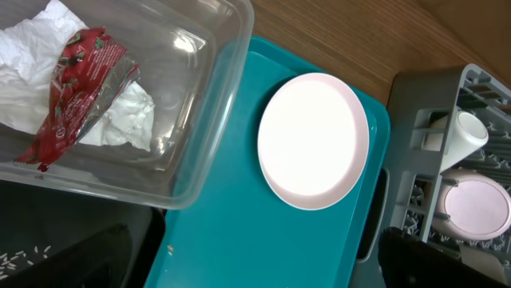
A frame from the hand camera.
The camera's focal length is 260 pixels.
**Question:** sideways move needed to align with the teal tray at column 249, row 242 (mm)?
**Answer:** For the fingers to line up with the teal tray at column 249, row 242, the hand should shift 10 mm left.

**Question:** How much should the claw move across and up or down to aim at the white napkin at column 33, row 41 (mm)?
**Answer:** In the plane normal to the approach direction, the tool must move to align with the white napkin at column 33, row 41 by 188 mm left and 55 mm up.

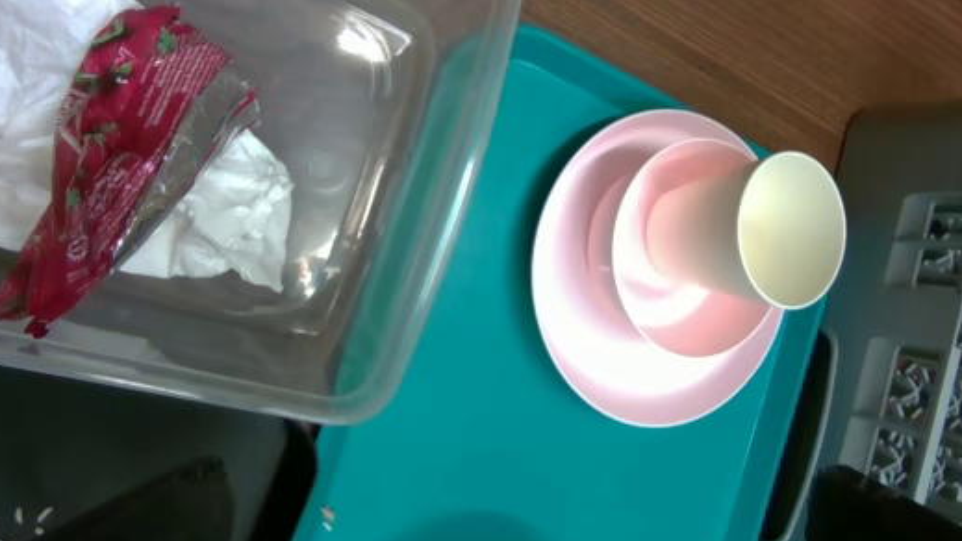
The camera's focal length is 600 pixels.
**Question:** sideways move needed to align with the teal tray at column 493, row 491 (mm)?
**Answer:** For the fingers to line up with the teal tray at column 493, row 491, the hand should shift 17 mm left.

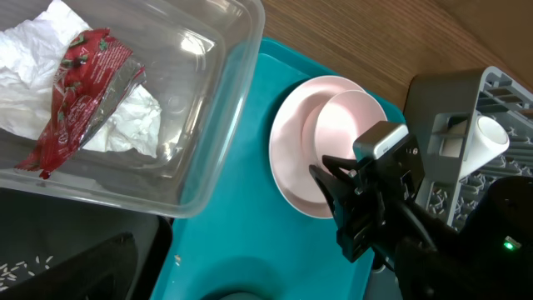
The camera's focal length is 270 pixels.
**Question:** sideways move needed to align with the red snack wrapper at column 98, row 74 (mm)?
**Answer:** For the fingers to line up with the red snack wrapper at column 98, row 74, the hand should shift 133 mm left.

